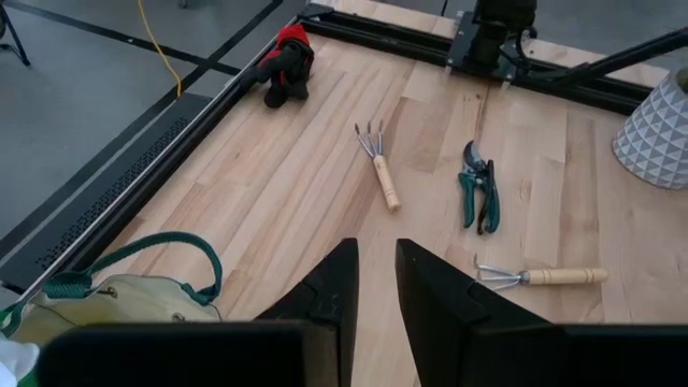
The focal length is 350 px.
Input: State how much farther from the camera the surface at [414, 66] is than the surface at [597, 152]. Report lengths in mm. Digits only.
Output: 112
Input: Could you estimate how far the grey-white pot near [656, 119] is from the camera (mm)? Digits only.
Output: 474
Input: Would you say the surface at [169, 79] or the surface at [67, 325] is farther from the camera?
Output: surface at [169, 79]
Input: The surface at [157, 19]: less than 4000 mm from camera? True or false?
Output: true
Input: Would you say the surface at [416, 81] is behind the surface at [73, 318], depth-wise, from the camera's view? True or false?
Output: true
